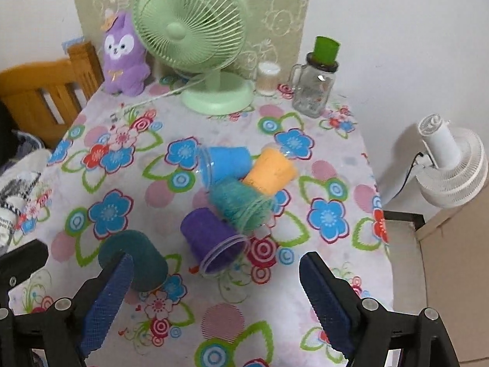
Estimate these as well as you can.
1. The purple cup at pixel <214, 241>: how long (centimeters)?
9.3 centimeters.
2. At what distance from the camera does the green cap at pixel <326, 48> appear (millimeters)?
379 millimeters.
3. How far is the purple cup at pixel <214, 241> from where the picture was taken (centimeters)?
28.9 centimeters.
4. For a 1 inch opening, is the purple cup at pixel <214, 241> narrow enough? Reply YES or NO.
NO.
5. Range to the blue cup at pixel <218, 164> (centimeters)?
36.0 centimeters.
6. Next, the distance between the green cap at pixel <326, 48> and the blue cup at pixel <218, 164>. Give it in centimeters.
32.7 centimeters.
